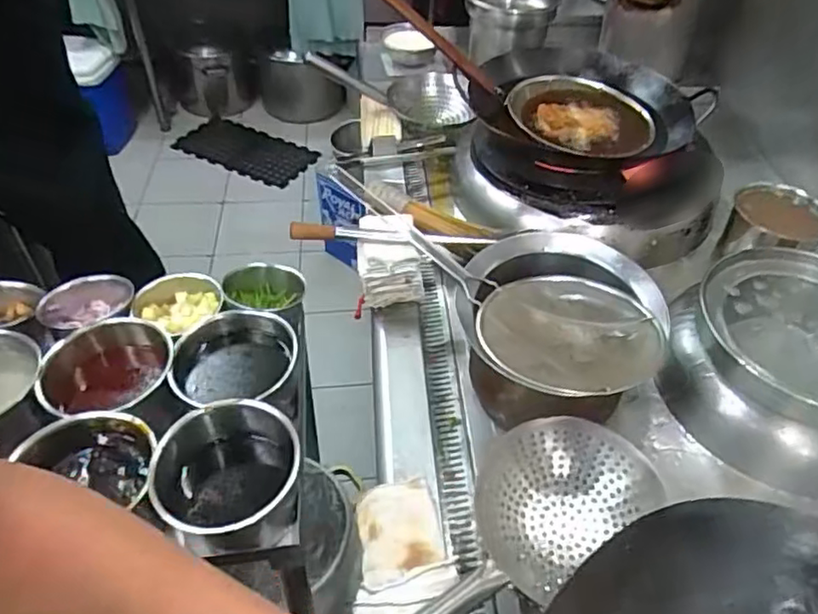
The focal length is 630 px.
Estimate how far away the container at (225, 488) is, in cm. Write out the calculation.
Endpoints: (225, 400), (225, 554)
True size ≈ 18.4 cm
Apparent size = 554 - 400 = 154 px
Depth = focal length × true size / apparent size = 630 × 18.4 / 154 = 75.3 cm
